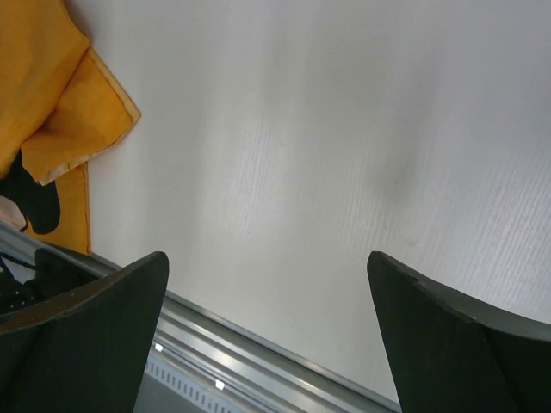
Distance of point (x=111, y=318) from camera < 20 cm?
yes
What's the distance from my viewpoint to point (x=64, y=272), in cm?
about 55 cm
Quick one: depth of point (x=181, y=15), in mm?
about 383 mm
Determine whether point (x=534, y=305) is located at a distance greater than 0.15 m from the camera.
yes
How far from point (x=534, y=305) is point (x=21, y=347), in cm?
about 35 cm
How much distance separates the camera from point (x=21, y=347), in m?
about 0.06 m
